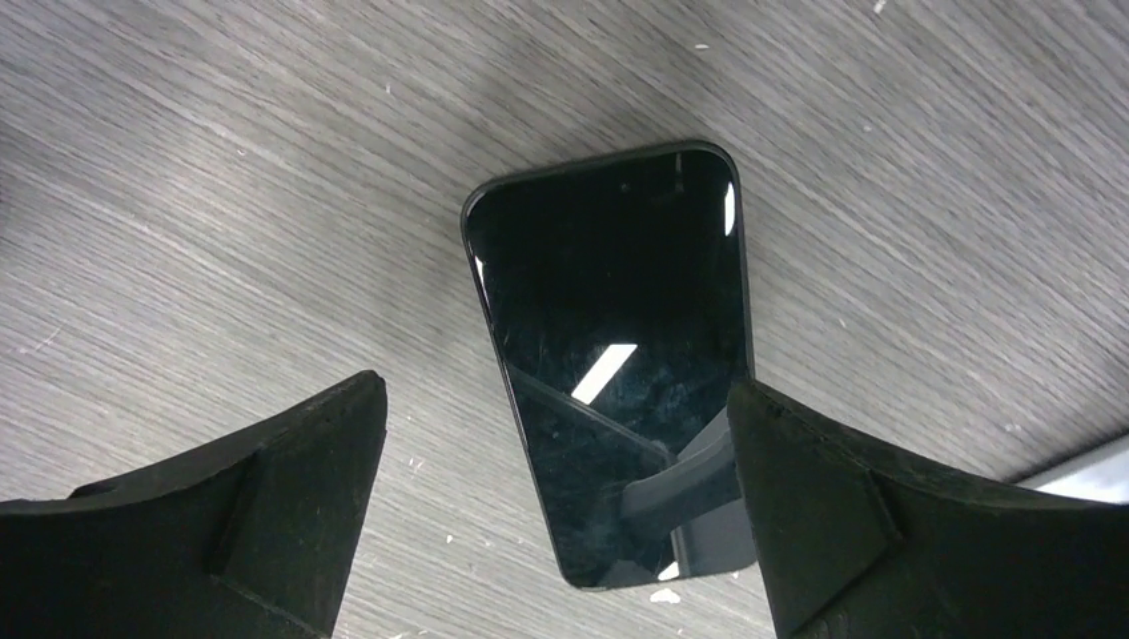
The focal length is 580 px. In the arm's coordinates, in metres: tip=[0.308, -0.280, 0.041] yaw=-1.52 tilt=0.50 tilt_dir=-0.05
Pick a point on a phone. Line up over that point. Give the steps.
Phone: pixel (606, 361)
Spot straight below the gripper: (552, 361)
Gap right in the picture: about 0.016 m
Gap up in the picture: about 0.000 m
Picture right, in the arm's axes = (cos(yaw), sin(yaw)) = (cos(-1.52), sin(-1.52)) = (0.051, -0.999)
Picture up, in the arm's axes = (-sin(yaw), cos(yaw)) = (0.999, 0.051)
Move = gap right * picture right + gap up * picture up = 0.016 * (0.051, -0.999) + 0.000 * (0.999, 0.051) = (0.001, -0.016) m
New position = tip + move = (0.308, -0.280) + (0.001, -0.016) = (0.309, -0.296) m
Length of the move = sqrt(0.001^2 + (-0.016)^2) = 0.016 m
Lined up already (within 0.02 m)? 0.016 < 0.02, so yes
